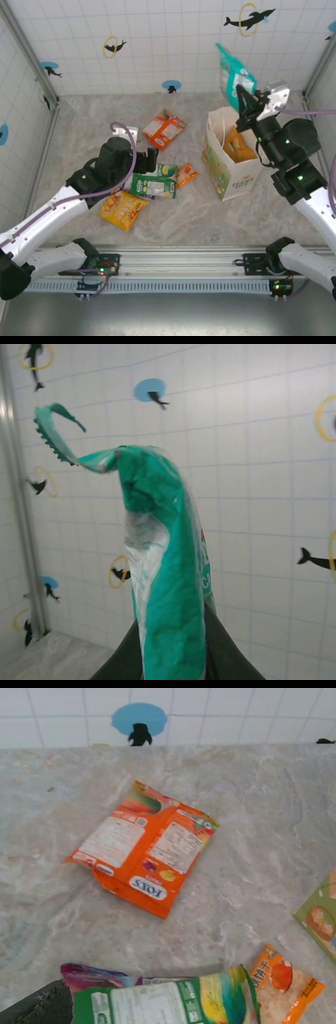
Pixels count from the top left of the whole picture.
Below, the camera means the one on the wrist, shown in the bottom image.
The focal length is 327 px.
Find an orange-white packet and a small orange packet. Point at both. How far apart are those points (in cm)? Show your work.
Orange-white packet: pixel (143, 846), depth ≈ 39.3 cm
Small orange packet: pixel (284, 991), depth ≈ 32.9 cm
Difference across the image ≈ 22.0 cm
Depth difference = 39.3 - 32.9 = 6.4 cm
Distance = √(difference across the image² + depth difference²) = √(22.0² + 6.4²) = 22.9 cm
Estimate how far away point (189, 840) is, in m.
0.414
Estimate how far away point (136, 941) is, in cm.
35.3
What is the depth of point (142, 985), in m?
0.283
